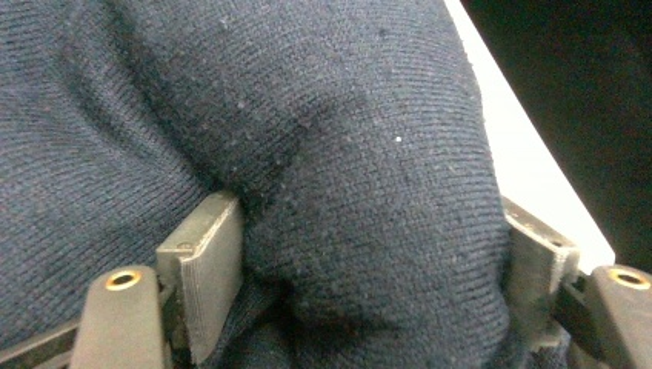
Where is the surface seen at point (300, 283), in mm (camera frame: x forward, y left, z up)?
(74, 6, -22)

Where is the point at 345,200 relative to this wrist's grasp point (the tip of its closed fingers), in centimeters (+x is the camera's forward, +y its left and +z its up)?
(-4.6, 0.6, 0.4)

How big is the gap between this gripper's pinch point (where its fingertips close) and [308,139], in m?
0.04

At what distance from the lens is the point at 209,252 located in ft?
0.22

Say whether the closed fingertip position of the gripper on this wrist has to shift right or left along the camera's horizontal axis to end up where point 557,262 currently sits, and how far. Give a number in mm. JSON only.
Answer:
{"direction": "right", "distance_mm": 36}

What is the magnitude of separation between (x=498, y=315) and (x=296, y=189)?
50mm

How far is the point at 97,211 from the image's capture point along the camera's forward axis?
80 millimetres

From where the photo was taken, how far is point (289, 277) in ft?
0.25

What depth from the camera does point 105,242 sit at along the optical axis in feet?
0.26

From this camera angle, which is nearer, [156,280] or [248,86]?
[156,280]

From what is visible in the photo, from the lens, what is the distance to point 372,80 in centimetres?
8.9

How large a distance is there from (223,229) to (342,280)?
0.092 feet

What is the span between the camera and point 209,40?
92 mm

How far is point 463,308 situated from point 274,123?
5.9 cm

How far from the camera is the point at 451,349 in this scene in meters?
0.07

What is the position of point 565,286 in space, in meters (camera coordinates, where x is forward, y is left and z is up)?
(0.066, -0.048, -0.020)

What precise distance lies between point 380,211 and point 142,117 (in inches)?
2.62

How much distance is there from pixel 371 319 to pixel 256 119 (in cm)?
5.7

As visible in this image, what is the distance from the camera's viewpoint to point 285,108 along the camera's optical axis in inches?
3.42

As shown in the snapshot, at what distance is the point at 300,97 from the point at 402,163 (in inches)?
1.35

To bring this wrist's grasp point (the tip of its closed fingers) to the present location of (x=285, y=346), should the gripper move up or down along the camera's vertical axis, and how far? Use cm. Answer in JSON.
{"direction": "down", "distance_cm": 3.2}

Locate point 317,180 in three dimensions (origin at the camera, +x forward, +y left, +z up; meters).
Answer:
(0.071, 0.002, 0.001)

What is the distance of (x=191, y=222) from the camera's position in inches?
2.89

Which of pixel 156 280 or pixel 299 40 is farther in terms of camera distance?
pixel 299 40
